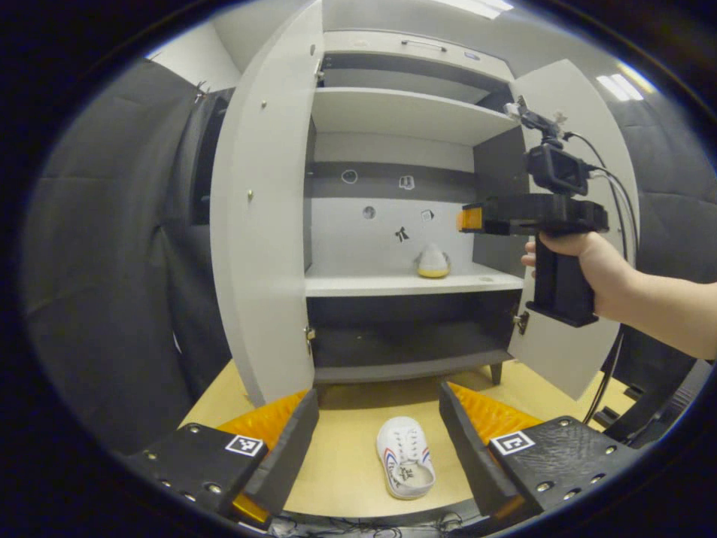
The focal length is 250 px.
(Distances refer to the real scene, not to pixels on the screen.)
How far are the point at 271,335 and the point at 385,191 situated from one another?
0.522m

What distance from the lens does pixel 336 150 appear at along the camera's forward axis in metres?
0.578

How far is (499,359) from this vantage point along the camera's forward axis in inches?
16.52

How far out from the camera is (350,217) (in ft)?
2.048

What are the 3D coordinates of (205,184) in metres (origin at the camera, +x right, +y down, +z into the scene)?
(-0.506, -0.309, 0.621)

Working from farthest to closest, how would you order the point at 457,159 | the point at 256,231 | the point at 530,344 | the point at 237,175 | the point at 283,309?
the point at 457,159 > the point at 530,344 > the point at 283,309 > the point at 256,231 > the point at 237,175

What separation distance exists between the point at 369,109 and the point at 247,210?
468 millimetres

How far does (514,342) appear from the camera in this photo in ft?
1.421

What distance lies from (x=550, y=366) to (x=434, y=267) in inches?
13.47

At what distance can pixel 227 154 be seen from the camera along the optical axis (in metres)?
0.126

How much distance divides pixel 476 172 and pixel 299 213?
21.49 inches

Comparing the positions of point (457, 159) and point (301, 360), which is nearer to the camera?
point (301, 360)

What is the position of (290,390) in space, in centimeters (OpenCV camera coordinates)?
(-8.8, 17.0, 25.6)

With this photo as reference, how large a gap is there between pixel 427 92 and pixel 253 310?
2.592ft

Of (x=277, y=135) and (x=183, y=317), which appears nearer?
(x=277, y=135)

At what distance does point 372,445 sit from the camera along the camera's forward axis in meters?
0.329

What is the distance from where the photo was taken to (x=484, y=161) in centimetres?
55.4

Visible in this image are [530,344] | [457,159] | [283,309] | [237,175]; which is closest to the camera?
[237,175]

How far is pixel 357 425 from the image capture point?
388mm

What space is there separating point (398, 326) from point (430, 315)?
11.5 cm

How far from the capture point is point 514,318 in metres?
0.441

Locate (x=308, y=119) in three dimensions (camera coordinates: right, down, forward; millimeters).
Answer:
(-96, -306, 350)

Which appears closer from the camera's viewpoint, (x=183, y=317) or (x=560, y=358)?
(x=560, y=358)
